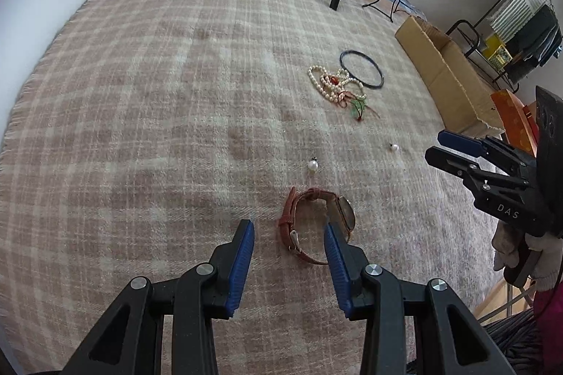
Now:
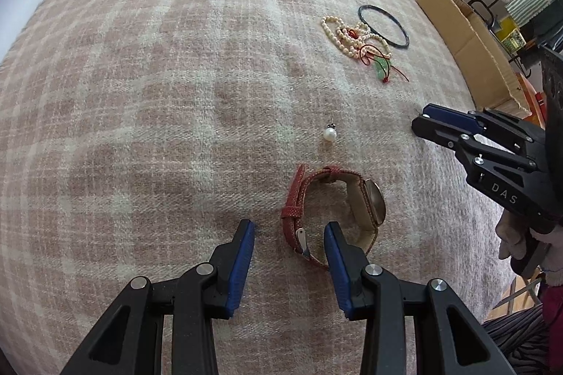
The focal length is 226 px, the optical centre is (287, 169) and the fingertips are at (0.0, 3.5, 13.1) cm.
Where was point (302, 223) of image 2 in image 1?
[293, 229]
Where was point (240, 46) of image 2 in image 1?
[245, 97]
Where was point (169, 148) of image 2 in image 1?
[196, 175]
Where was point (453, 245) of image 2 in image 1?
[422, 250]
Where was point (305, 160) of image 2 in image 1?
[295, 184]
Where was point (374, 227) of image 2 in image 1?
[348, 234]
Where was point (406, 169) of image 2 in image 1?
[375, 190]
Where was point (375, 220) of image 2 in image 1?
[349, 229]
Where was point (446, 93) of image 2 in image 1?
[417, 123]
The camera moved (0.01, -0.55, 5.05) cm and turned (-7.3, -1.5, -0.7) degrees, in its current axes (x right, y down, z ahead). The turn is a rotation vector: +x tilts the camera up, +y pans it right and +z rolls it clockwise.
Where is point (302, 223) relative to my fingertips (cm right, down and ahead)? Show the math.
Match in image 1: (293, 229)
Lens distortion: too large to triangulate
Depth ≈ 12.5 cm
Right of the camera = (x - centre x) · depth / focal length = (302 - 287) · 12.5 / 226 = 0.8 cm
Down from the camera = (y - centre y) · depth / focal length = (223 - 169) · 12.5 / 226 = 3.0 cm
From the fingertips = (right, down, depth) - fingertips = (0.8, 3.0, 12.5) - (0.0, 3.5, 13.1) = (0.8, -0.5, -0.6) cm
Between the fingers? yes
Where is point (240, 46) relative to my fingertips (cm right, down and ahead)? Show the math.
Match in image 1: (245, 97)
Lens distortion: too large to triangulate
Depth ≈ 14.0 cm
Right of the camera ≈ -3.3 cm
Down from the camera ≈ -8.7 cm
From the fingertips = (right, down, depth) - fingertips = (-3.3, -8.7, 14.0) - (0.0, 3.5, 13.1) = (-3.3, -12.2, 0.9) cm
Between the fingers? no
